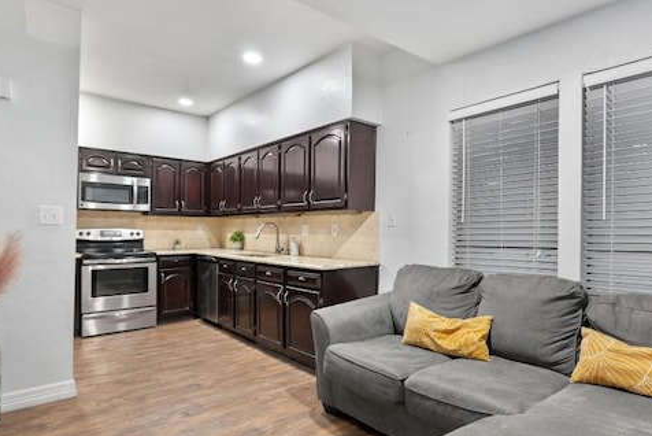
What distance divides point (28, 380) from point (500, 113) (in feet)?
12.1

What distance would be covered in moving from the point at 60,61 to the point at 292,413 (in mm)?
2787

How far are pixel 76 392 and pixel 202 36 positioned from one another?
2803 millimetres

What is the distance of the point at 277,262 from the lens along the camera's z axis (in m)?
3.67

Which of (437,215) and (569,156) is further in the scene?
(437,215)

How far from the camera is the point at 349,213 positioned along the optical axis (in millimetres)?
3928

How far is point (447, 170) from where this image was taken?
124 inches

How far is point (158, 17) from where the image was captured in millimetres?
3093

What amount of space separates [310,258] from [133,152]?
8.82ft

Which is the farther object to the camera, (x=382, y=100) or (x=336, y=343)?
(x=382, y=100)

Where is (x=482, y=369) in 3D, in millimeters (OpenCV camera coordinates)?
(787, 760, 1968)

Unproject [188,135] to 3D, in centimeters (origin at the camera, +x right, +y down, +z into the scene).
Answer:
(-187, -112, 571)

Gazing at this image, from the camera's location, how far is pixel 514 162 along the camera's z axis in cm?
282

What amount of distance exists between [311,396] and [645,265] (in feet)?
7.25

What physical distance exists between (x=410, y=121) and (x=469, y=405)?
2406mm

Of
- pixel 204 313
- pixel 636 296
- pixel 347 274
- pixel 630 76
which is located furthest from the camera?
pixel 204 313

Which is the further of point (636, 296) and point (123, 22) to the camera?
point (123, 22)

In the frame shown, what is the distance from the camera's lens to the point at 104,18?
3129 millimetres

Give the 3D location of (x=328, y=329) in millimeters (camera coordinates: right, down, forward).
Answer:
(17, 692, 2473)

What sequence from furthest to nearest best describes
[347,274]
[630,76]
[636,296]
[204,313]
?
[204,313], [347,274], [630,76], [636,296]

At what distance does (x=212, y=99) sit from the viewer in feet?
16.6

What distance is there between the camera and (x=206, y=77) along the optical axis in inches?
170

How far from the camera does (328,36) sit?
10.9 feet
